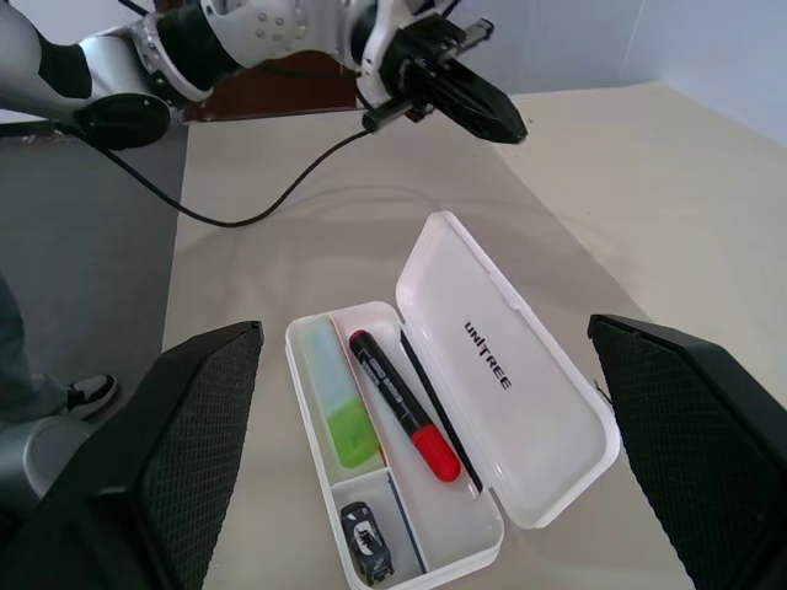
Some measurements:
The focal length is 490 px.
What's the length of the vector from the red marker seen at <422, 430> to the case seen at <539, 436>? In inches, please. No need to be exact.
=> About 3 in
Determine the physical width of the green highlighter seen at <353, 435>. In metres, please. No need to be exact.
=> About 0.03 m
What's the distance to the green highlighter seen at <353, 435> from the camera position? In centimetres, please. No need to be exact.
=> About 30 cm
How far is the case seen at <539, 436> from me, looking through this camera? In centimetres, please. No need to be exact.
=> About 24 cm
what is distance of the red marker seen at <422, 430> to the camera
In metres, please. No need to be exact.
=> About 0.30 m
